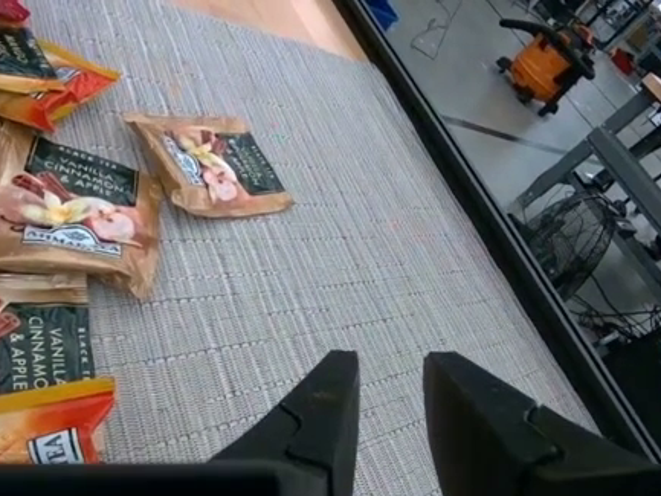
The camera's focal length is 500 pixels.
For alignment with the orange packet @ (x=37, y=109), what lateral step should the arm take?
Best guess: 14.0 centimeters to the left.
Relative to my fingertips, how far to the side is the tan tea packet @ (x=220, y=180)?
7.4 centimeters to the left, roughly.
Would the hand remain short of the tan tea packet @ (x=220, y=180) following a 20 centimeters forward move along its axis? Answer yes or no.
no
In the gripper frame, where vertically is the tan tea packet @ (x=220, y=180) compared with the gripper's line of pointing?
Roughly 1.3 centimeters up.
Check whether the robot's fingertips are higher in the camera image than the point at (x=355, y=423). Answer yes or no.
Yes.
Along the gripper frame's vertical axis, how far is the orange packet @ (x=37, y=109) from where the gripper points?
Offset is 5.0 centimeters up.
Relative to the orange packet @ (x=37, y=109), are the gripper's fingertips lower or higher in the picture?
In the picture, the gripper's fingertips appear lower than the orange packet @ (x=37, y=109).
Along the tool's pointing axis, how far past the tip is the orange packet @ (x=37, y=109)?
12.2 centimeters more.
